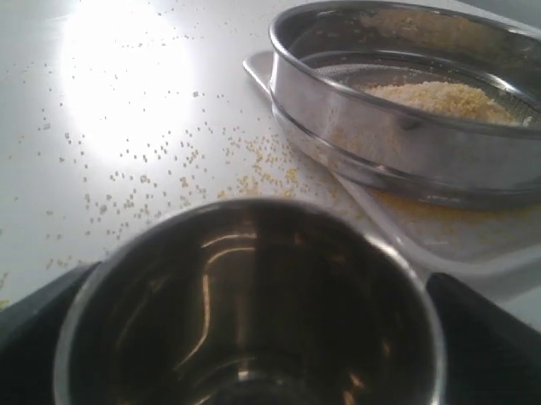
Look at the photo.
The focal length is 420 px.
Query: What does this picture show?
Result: A shiny rounded container is held close to the camera between dark gripper fingers, with a round sieve holding yellowish grains on a pale tray behind it and more grains scattered on a white surface.
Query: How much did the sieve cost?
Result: Can't tell from the photo.
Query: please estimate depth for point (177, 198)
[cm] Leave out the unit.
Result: 23.2
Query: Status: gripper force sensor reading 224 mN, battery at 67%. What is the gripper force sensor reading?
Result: The gripper force sensor reads 224 mN.
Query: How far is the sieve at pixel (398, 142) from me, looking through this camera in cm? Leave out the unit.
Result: 20.2
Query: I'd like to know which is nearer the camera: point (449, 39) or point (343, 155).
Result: point (343, 155)
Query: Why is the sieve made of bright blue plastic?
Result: The sieve isn't blue plastic; its rim is shiny silver metal.
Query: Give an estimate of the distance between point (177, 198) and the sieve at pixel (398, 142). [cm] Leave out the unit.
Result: 12.0
